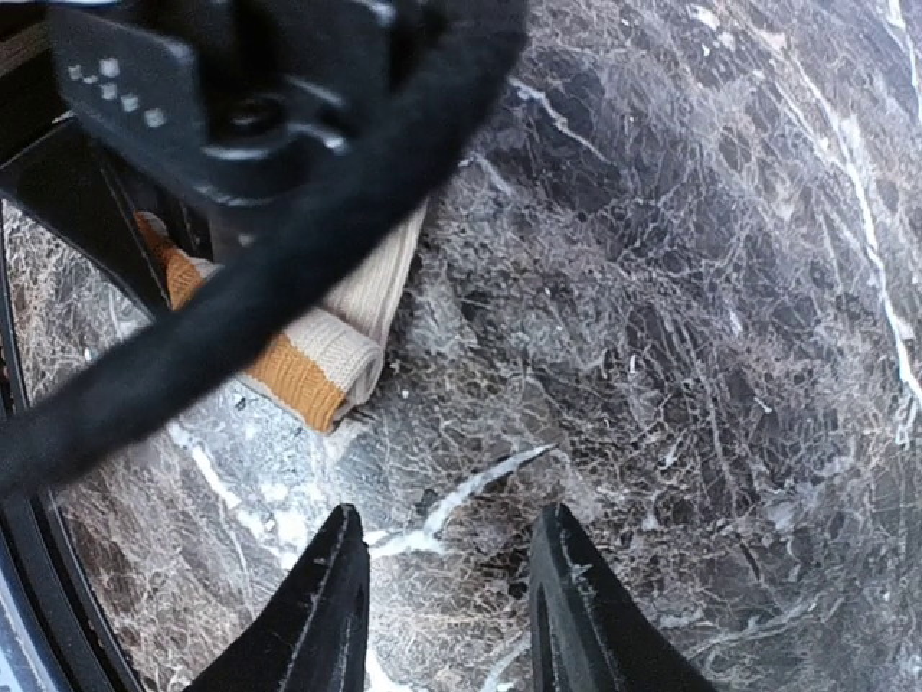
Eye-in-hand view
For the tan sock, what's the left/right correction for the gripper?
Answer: 3.2 cm left
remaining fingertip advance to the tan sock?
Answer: 4.4 cm
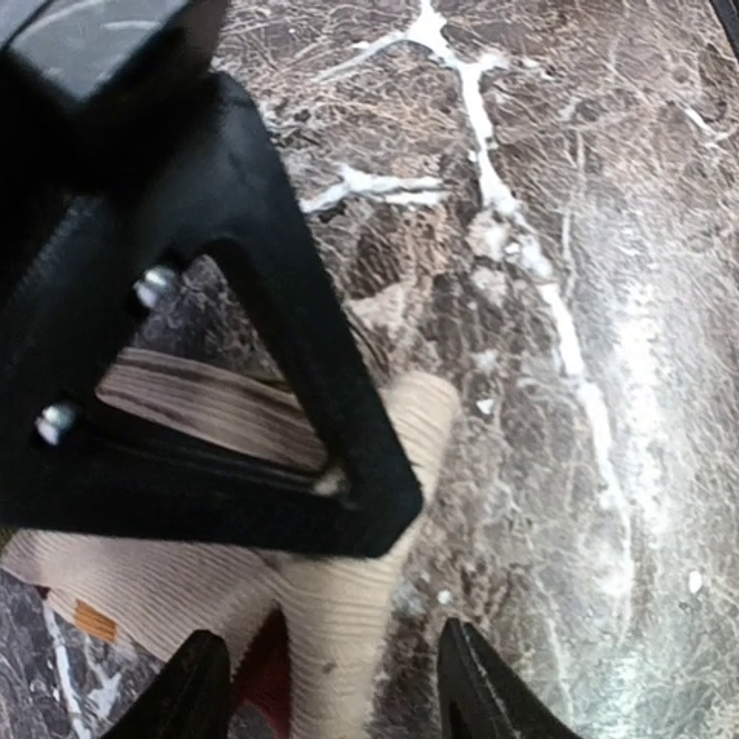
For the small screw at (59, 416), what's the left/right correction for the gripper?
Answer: 3.4 cm left
